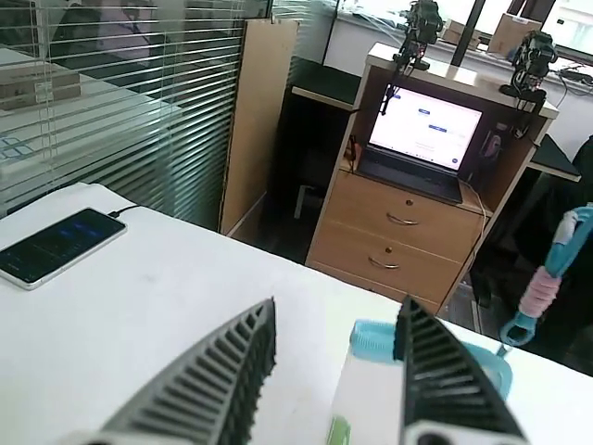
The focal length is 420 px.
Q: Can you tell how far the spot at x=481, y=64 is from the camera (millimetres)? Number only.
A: 1723
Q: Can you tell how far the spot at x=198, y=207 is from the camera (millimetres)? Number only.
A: 1145
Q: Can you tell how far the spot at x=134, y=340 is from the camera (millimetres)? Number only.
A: 436
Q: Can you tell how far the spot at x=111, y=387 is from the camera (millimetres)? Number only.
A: 394
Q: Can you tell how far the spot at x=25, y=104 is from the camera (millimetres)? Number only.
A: 577
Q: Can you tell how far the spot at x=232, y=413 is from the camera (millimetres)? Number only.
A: 94
